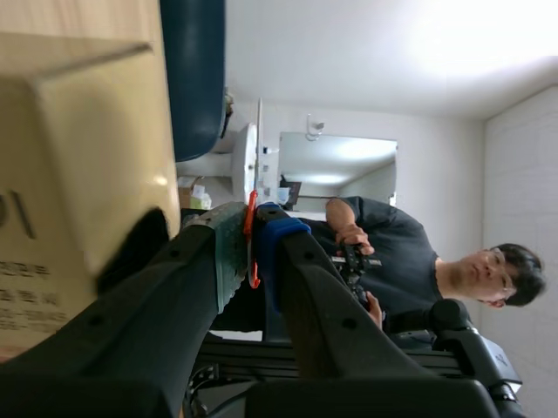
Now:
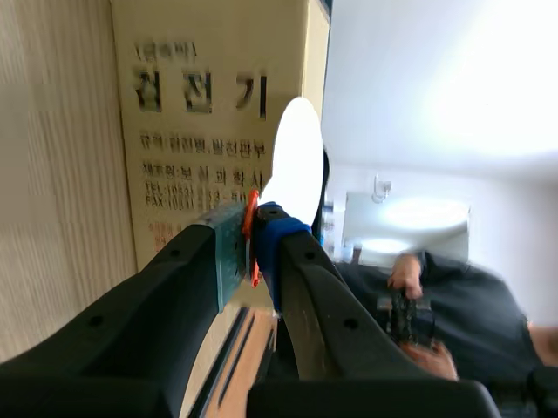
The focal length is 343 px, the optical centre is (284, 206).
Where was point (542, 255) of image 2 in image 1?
[458, 185]
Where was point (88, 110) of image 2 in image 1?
out of view
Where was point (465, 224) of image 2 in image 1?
[393, 156]
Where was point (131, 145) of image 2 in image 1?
out of view
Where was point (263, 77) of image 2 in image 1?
[15, 194]
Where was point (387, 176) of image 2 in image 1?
[319, 115]
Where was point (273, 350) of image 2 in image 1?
hidden
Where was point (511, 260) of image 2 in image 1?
[431, 191]
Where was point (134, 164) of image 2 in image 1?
out of view
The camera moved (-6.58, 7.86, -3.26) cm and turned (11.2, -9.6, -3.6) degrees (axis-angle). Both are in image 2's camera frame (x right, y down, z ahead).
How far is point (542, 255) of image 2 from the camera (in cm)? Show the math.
Match in image 1: (458, 185)
Lens distortion: too large to triangulate
Estimated depth ≈ 248.8 cm
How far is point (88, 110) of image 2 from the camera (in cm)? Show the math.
Match in image 1: out of view, so can't triangulate
Estimated depth ≈ 17.1 cm
